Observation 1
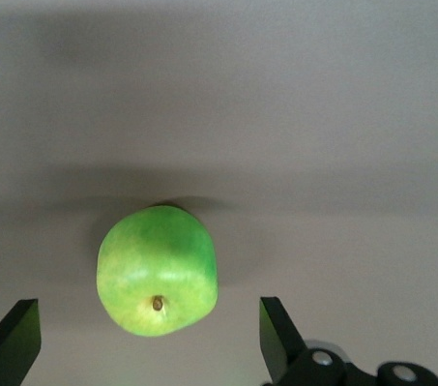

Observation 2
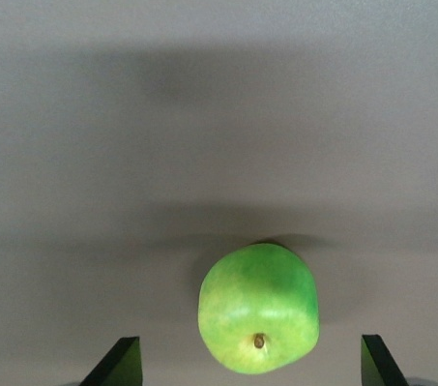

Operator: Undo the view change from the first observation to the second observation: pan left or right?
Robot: Right
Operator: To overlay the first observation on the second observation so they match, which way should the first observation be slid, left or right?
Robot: Right
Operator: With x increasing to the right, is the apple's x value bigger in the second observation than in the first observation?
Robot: Yes
